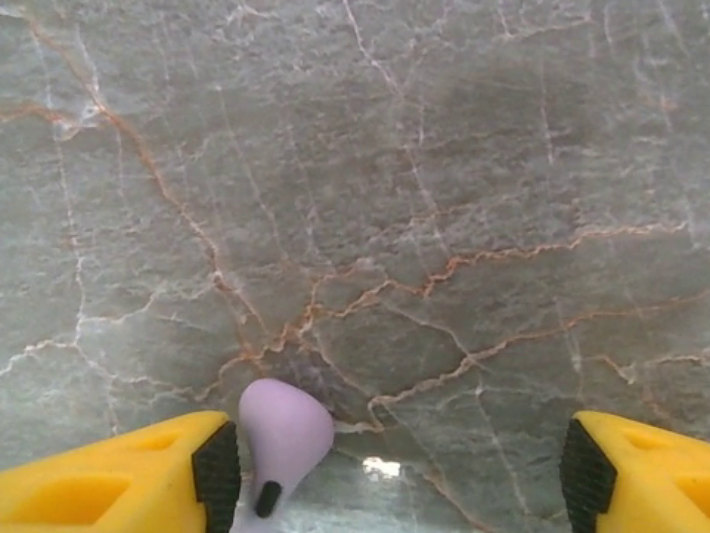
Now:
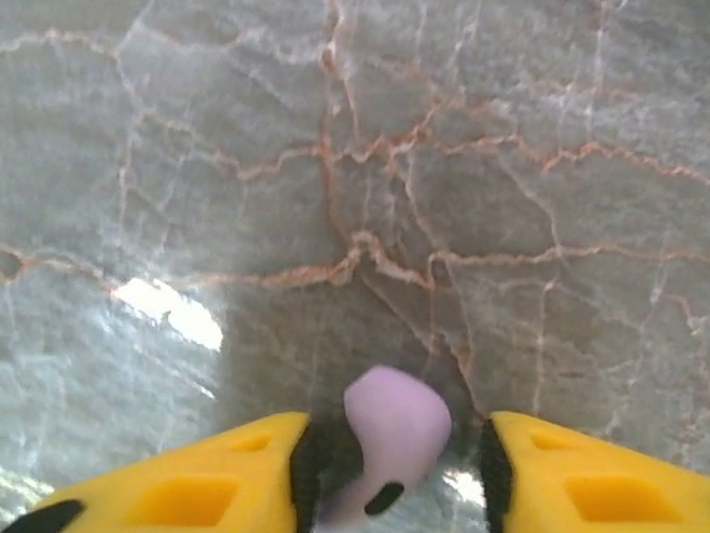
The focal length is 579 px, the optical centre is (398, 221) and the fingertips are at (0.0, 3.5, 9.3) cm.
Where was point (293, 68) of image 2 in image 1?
[198, 301]
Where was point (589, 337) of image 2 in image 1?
[537, 421]
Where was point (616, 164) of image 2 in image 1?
[483, 267]
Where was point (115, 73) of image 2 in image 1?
[80, 357]
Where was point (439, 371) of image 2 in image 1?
[422, 498]
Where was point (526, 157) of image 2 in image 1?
[405, 293]
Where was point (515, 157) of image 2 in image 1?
[396, 297]
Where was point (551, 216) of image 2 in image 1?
[450, 332]
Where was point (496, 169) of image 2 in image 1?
[386, 312]
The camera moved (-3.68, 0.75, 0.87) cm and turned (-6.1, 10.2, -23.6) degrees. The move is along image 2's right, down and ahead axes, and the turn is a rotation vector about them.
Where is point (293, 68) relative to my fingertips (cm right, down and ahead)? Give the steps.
Match in image 1: (198, 301)
Lens distortion: small
Without the rotation = (198, 301) rotated by (6.1, -10.2, 23.6) degrees = (73, 129)
Shift in x = 73 - 293 = -220 px
Pixels from centre = 73 - 398 = -325 px
Depth = (focal length * move right - pixels from centre * move ahead) / shift = (579 * (-3.68) - (-325) * 0.87) / (-220) = (-2130.72 - (-282.75)) / (-220) = -1847.97 / (-220) = 8.4 cm
Right of the camera = (x - centre x) * depth / focal length = (293 - 398) * 8.4 / 579 = -1.5 cm
Down from the camera = (y - centre y) * depth / focal length = (68 - 221) * 8.4 / 579 = -2.2 cm
Offset = (right, down, depth) - fingertips = (-1.5, -2.2, 8.4) - (0.0, 3.5, 9.3) = (-1.5, -5.7, -0.9) cm
If I closed now, would that point be between the fingertips? no
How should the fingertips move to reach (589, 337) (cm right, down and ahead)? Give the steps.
Match in image 1: (537, 421)
Lens distortion: small
Without the rotation = (537, 421) rotated by (6.1, -10.2, 23.6) degrees = (357, 370)
Shift in x = 357 - 589 = -232 px
Pixels from centre = 357 - 398 = -41 px
Depth = (focal length * move right - pixels from centre * move ahead) / shift = (579 * (-3.68) - (-41) * 0.87) / (-232) = (-2130.72 - (-35.67)) / (-232) = -2095.05 / (-232) = 9.0 cm
Right of the camera = (x - centre x) * depth / focal length = (589 - 398) * 9.0 / 579 = 3.0 cm
Down from the camera = (y - centre y) * depth / focal length = (337 - 221) * 9.0 / 579 = 1.8 cm
Offset = (right, down, depth) - fingertips = (3.0, 1.8, 9.0) - (0.0, 3.5, 9.3) = (3.0, -1.7, -0.3) cm
If I closed now, would that point be between the fingertips? maybe
